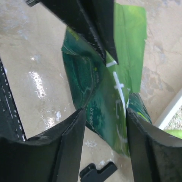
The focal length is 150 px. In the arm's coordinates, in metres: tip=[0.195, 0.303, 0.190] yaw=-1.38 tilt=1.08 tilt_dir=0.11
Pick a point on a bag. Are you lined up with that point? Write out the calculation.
Bag: pixel (103, 85)
Where the gripper would land if it went straight down: (102, 112)
Error right in the image ~ -0.001 m
Error up in the image ~ 0.029 m
Image right, in the arm's axes = (cos(yaw), sin(yaw)) = (cos(-1.38), sin(-1.38)) = (0.190, -0.982)
Image up, in the arm's axes = (-sin(yaw), cos(yaw)) = (0.982, 0.190)
Move = error right * image right + error up * image up = -0.001 * (0.190, -0.982) + 0.029 * (0.982, 0.190) = (0.028, 0.006) m
New position = tip + move = (0.195, 0.303) + (0.028, 0.006) = (0.223, 0.309) m
Distance to move = sqrt(0.028**2 + 0.006**2) = 0.029 m
Lined up (within 0.02 m)? 0.029 >= 0.02, so no
